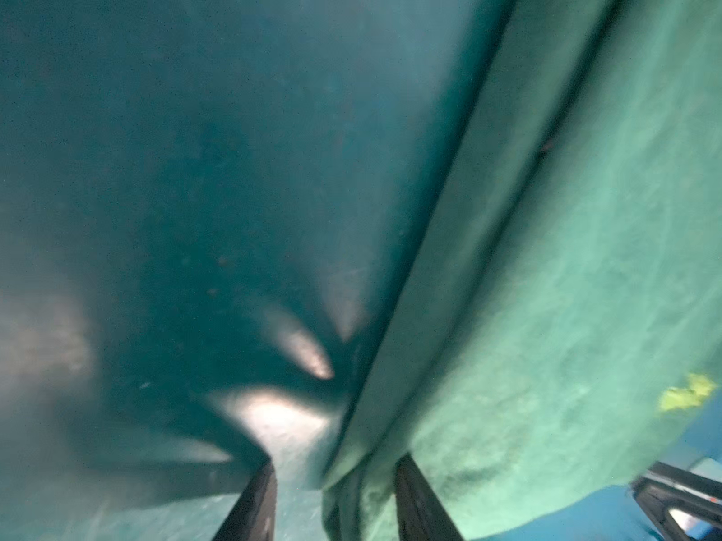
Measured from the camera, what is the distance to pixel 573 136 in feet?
0.23

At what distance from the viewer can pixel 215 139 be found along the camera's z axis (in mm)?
54

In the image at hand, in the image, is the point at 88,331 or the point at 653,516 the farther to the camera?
the point at 653,516

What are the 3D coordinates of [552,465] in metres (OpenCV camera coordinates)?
(0.089, 0.086, 0.147)

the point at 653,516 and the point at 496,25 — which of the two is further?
the point at 653,516

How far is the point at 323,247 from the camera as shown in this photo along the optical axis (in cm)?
7.2

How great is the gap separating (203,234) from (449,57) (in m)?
0.06

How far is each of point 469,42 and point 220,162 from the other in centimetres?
5.6

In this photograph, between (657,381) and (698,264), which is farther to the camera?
(657,381)

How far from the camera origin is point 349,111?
2.49 inches

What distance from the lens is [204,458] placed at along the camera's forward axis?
0.08 meters

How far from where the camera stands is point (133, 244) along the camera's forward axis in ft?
0.17

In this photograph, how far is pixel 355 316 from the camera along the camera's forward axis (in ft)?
0.27

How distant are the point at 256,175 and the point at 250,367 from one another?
0.144 feet

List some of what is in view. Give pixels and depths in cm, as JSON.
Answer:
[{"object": "dark green t-shirt", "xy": [566, 281], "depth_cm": 8.8}]

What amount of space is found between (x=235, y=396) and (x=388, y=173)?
2.55 inches

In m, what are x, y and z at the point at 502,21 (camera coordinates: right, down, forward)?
(0.028, -0.047, 0.064)

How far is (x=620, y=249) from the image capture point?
98 mm
